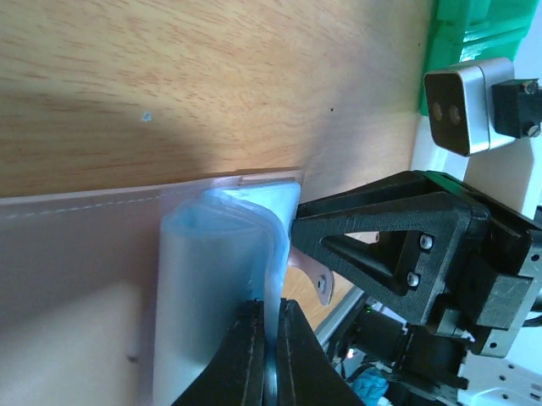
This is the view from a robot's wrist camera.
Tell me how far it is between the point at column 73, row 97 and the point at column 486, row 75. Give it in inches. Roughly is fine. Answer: ~6 inches
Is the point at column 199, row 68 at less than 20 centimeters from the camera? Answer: yes
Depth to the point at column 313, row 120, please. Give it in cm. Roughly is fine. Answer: ~18 centimeters
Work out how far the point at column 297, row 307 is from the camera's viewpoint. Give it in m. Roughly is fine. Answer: ~0.09 meters
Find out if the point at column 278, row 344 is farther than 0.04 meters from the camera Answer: yes
